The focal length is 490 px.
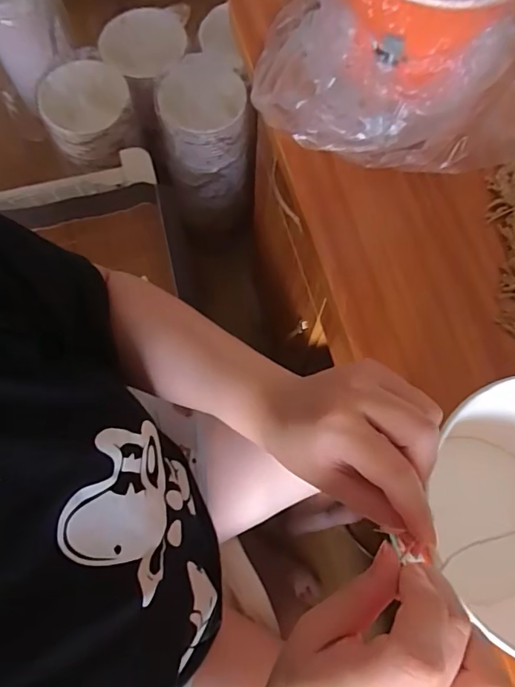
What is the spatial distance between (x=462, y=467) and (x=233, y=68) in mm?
835

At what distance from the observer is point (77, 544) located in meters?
0.280

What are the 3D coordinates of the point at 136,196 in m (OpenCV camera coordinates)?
(-0.204, -0.243, 0.845)

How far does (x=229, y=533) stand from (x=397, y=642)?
1.557 ft

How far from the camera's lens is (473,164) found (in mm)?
509

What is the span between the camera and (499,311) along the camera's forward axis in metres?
0.458

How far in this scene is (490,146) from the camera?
0.504 meters

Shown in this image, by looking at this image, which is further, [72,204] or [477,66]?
[72,204]

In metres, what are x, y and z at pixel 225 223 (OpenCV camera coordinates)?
(-0.073, -0.263, 1.123)

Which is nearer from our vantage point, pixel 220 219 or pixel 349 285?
pixel 349 285

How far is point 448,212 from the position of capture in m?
0.491

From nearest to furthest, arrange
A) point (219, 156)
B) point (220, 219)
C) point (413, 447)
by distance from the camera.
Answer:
1. point (413, 447)
2. point (219, 156)
3. point (220, 219)

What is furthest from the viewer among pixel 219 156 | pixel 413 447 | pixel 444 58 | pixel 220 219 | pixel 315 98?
pixel 220 219

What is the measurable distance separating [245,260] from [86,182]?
397mm

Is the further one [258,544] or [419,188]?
[258,544]

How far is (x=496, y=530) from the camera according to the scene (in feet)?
1.286

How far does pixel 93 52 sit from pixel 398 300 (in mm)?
772

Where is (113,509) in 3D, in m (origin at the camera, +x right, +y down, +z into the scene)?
(-0.094, 0.108, 0.307)

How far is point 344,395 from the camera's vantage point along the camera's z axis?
0.264 meters

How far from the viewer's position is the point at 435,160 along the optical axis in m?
0.488

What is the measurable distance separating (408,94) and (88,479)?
42.1cm

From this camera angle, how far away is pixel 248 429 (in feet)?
1.110

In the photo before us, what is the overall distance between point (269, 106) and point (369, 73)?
0.327ft
